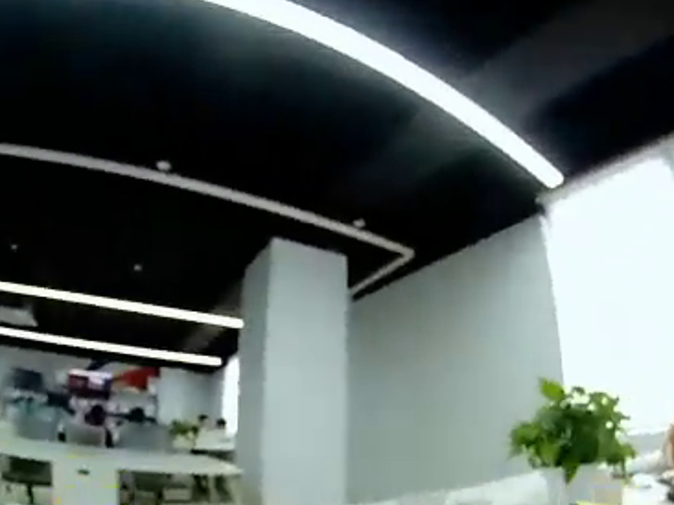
Camera-wise, the point at (227,45) or the point at (361,216), which is closer? Use a full sentence.
Between the point at (361,216) and the point at (227,45), the nearer to the camera turns out to be the point at (227,45).

Depth estimate for the point at (503,417), please. Round it. Use a full sentence.
The estimated depth of the point at (503,417) from the camera is 2.3m.

What's the distance from my viewpoint to the point at (647,201)? Round it. Use a full sentence.
The camera sees the point at (647,201) at a depth of 2.0m.

the point at (612,207) or the point at (476,380) nearer to camera
Use a full sentence.
In the comparison between the point at (612,207) and the point at (476,380), the closer to the camera is the point at (612,207).

Checking: how far is the point at (606,174) from my camera right now? Round it. Use a full sentence.
The point at (606,174) lies at roughly 2.3m from the camera.

Now find how far the point at (612,207) is from the point at (227,45). Round it. Use a full sentence.
The vector from the point at (227,45) to the point at (612,207) has a length of 2.6m.

